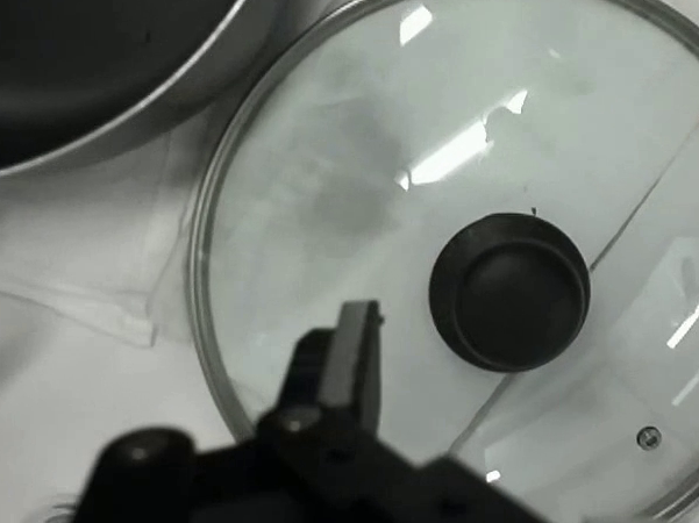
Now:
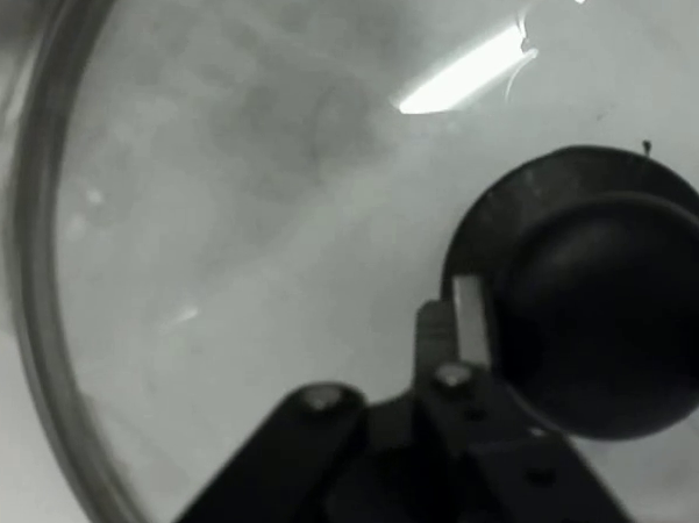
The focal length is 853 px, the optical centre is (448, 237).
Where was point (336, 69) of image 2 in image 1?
[364, 181]
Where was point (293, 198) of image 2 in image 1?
[345, 256]
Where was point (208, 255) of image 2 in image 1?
[299, 292]
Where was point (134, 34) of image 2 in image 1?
[250, 171]
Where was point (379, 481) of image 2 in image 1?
on the gripper
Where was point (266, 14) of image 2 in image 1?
[323, 154]
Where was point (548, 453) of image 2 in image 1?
on the gripper
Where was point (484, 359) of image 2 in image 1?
on the gripper
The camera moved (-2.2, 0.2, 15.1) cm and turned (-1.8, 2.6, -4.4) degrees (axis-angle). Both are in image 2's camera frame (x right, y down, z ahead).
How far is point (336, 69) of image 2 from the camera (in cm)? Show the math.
In image 1: (364, 181)
Lens distortion: small
With the camera's turn undone = (364, 181) rotated by (1.8, -2.6, 4.4) degrees = (330, 146)
Parallax in y = 146 - 69 = 77 px
Pixels from centre = 146 - 237 = -91 px
Depth = (focal length * move down - pixels from centre * move ahead) / parallax = (853 * 0.2 - (-91) * 15.1) / 77 = (170.6 - (-1374.1)) / 77 = 1544.7 / 77 = 20.1 cm
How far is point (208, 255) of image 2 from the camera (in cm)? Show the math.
In image 1: (299, 292)
Lens distortion: small
With the camera's turn undone = (299, 292) rotated by (1.8, -2.6, 4.4) degrees = (256, 252)
Parallax in x = 256 - 208 = 48 px
Pixels from centre = 256 - 448 = -192 px
Depth = (focal length * move right - pixels from centre * move ahead) / parallax = (853 * (-2.2) - (-192) * 15.1) / 48 = (-1876.6 - (-2899.2)) / 48 = 1022.6 / 48 = 21.3 cm
